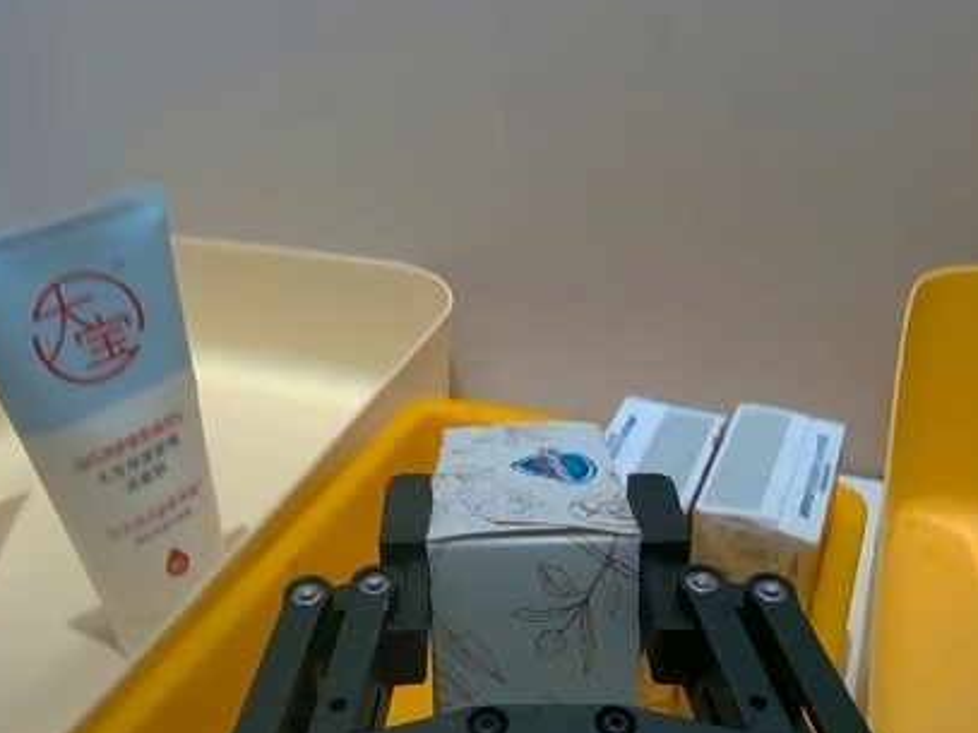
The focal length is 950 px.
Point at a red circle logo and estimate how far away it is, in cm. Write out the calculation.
Pixel: (90, 316)
Edge pixels: (34, 328), (145, 328)
Span in pixels = 145 - 34 = 111 px
Real span ≈ 3.6 cm
Distance = focal length * real span / span in pixels = 950 * 3.6 / 111 = 30.8 cm
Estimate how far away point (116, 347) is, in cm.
32.5
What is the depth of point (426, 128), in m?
0.465
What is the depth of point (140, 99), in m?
0.527
